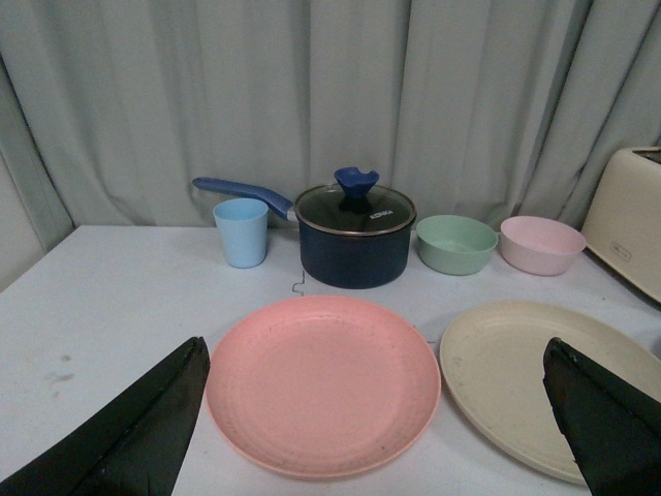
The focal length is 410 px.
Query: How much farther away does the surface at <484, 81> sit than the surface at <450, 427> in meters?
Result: 0.181 m
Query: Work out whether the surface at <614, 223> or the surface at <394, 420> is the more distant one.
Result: the surface at <614, 223>
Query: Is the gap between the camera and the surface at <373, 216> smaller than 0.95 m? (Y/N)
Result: Y
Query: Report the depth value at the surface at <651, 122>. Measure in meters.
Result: 0.581 m
